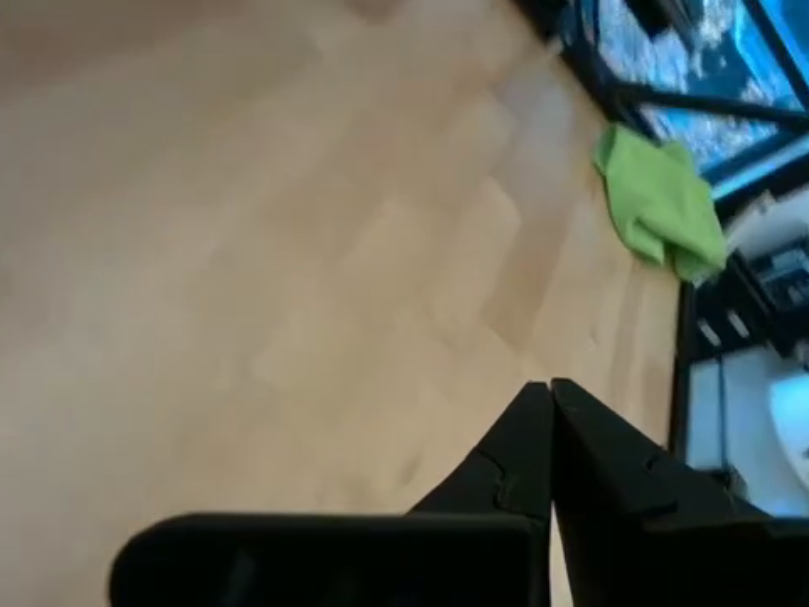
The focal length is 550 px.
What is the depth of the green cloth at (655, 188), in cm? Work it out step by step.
Real size ~ 19.1 cm
Edges: (639, 135), (684, 278)
Apparent size = sqrt((684 - 639)**2 + (278 - 135)**2) = 150 px
Depth = focal length * real size / apparent size = 550 * 19.1 / 150 = 70.0 cm
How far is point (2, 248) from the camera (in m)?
0.207
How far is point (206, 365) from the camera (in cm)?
24.6
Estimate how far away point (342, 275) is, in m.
0.320
